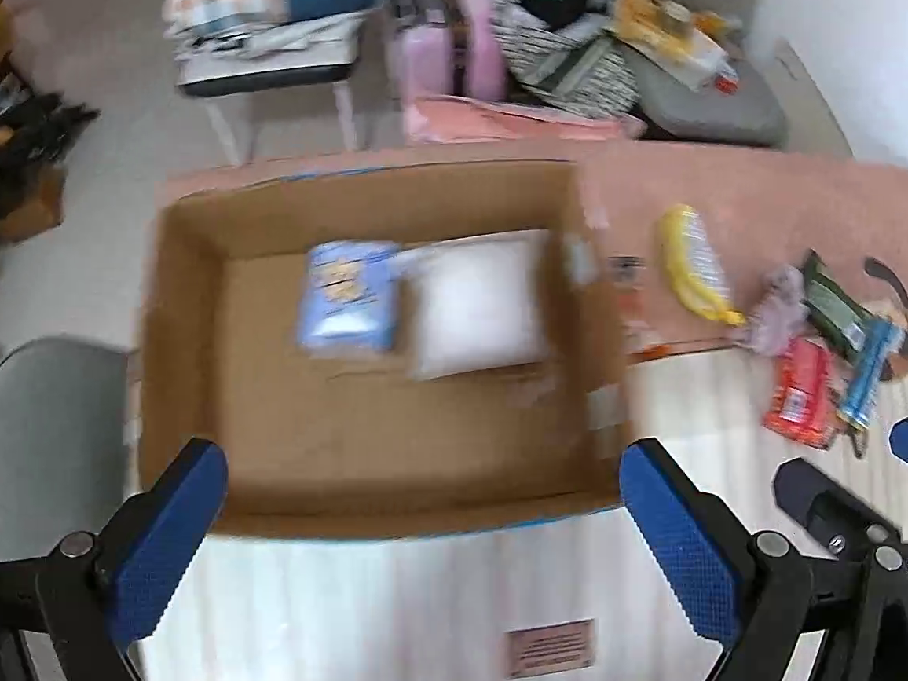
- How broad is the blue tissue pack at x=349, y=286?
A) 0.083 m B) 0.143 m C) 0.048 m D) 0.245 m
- A
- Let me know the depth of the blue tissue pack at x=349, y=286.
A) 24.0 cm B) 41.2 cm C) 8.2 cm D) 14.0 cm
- B
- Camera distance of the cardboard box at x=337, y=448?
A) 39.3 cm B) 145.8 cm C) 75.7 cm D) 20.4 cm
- A
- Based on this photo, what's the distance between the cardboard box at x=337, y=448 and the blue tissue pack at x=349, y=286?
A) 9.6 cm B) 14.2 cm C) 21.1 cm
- B
